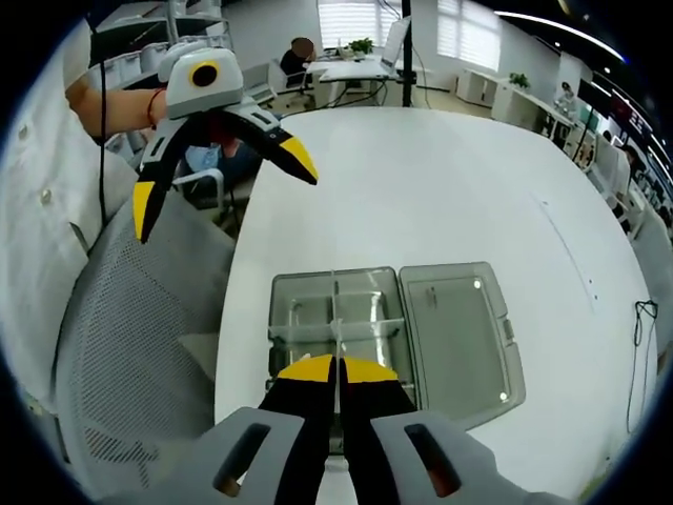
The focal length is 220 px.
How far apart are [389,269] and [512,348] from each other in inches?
6.09

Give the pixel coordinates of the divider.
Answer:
(334, 317)

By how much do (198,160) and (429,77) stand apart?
4.754 m

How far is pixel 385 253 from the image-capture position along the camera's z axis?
26.6cm

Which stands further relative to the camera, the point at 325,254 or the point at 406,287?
the point at 325,254

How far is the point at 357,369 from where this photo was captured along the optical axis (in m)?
0.094

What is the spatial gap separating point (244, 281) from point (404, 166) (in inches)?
12.96

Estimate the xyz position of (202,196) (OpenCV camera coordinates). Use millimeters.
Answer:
(-640, -292, 892)

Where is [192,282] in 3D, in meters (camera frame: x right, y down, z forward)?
(-0.178, 0.031, 0.233)

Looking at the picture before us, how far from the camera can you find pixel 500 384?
0.470 ft

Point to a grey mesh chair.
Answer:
[138,348]

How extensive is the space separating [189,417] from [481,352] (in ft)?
1.020

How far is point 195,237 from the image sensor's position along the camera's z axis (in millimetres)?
241

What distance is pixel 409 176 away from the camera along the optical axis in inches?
13.94

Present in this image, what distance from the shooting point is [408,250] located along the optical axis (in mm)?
266

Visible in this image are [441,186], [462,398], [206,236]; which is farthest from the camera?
[441,186]

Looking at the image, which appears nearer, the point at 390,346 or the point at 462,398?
the point at 462,398

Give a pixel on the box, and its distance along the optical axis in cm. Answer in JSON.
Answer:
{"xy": [306, 317], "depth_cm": 22.6}

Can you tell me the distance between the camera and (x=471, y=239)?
0.269 m

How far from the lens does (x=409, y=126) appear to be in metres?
0.486
